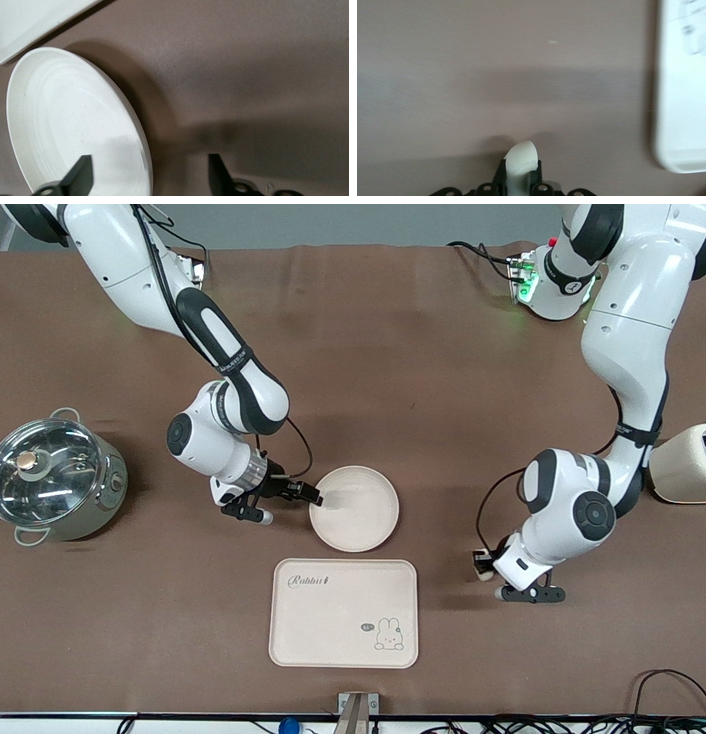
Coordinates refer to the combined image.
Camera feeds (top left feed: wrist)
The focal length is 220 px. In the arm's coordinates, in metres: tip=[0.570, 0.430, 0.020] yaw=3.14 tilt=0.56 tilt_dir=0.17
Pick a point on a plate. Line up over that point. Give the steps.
Plate: at (66, 120)
Going straight down, the gripper lands at: (165, 148)
Gap right in the image ≈ -0.115 m
Gap up in the image ≈ 0.005 m
Image right, in the arm's axes = (cos(yaw), sin(yaw)) = (cos(3.14), sin(3.14)) = (-1.000, 0.002)
Image up, in the arm's axes = (-sin(yaw), cos(yaw)) = (-0.002, -1.000)
Move = gap right × image right + gap up × image up = -0.115 × (-1.000, 0.002) + 0.005 × (-0.002, -1.000) = (0.115, -0.005) m
Goal = tip + move = (0.570, 0.430) + (0.115, -0.005) = (0.685, 0.425) m
Distance to move = √(0.115² + (-0.005)²) = 0.115 m
Already lined up (within 0.02 m)? 0.115 ≥ 0.02, so no
